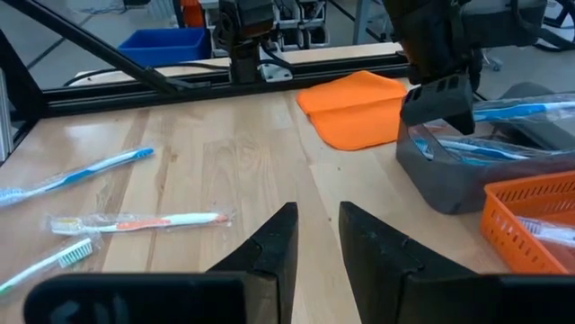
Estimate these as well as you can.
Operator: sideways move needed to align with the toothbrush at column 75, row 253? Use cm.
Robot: My estimate is 22.5 cm left.
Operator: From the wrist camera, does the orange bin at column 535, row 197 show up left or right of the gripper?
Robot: That's right.
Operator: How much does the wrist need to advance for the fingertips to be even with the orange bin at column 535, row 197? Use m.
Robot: It's 0.167 m.
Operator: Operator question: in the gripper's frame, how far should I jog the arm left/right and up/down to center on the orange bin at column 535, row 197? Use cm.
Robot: The gripper should go 24.1 cm right and 8.0 cm down.
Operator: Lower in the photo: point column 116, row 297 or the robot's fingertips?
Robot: Point column 116, row 297 is lower in the photo.
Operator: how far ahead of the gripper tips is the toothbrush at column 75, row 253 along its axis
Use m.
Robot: Approximately 0.142 m.
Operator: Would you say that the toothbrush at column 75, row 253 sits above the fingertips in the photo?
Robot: No.
